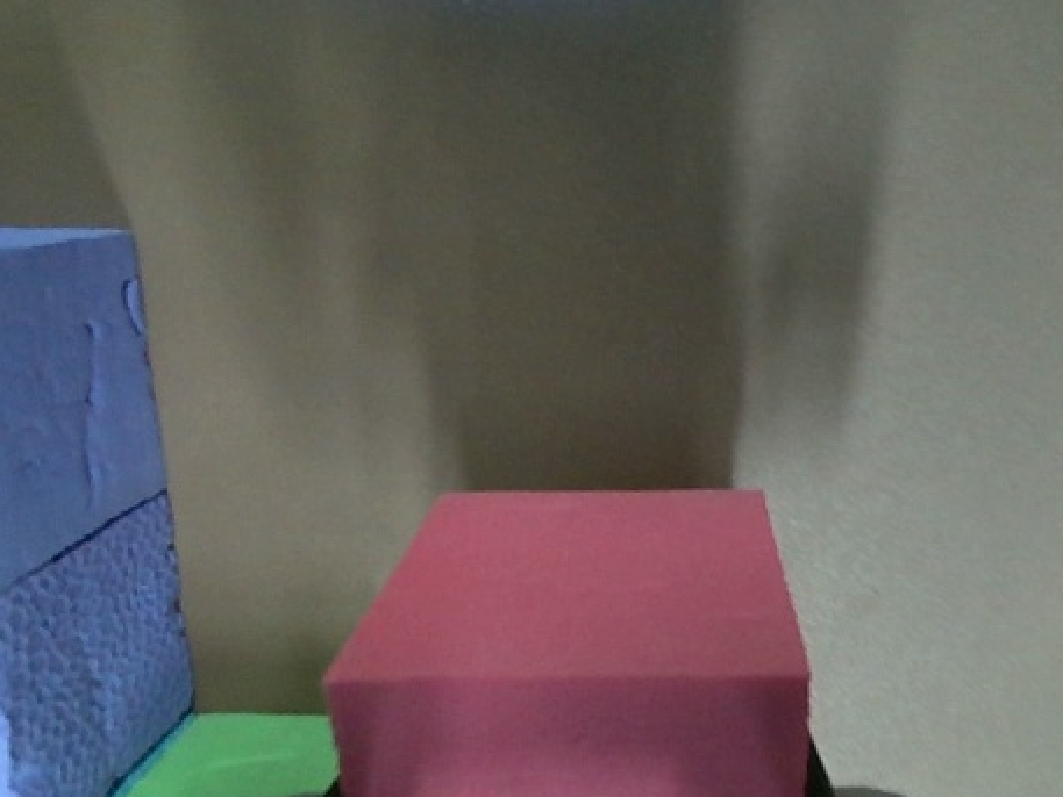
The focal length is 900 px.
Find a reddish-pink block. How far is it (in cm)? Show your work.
Position in the image: (568, 691)
Opposite edges: (333, 723), (805, 723)
Size in the image = 805 - 333 = 472 px
Real size ≈ 5.7 cm
Depth = focal length × real size / size in the image = 900 × 5.7 / 472 = 10.9 cm
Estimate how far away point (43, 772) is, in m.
0.18
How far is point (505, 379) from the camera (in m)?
0.21
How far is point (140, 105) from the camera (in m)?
0.20
